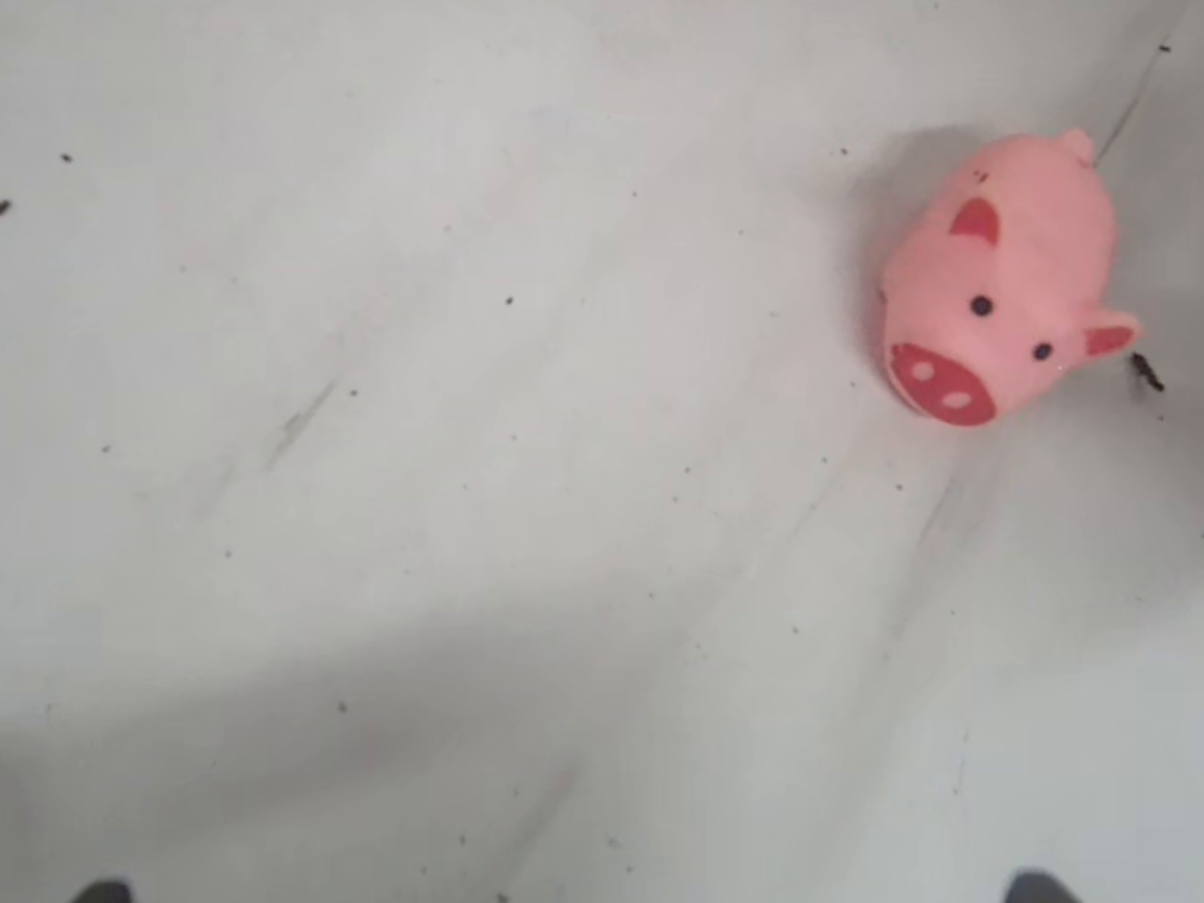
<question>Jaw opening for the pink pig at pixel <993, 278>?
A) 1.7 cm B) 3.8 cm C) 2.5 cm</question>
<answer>B</answer>
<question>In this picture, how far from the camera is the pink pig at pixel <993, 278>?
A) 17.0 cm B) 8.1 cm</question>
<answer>A</answer>
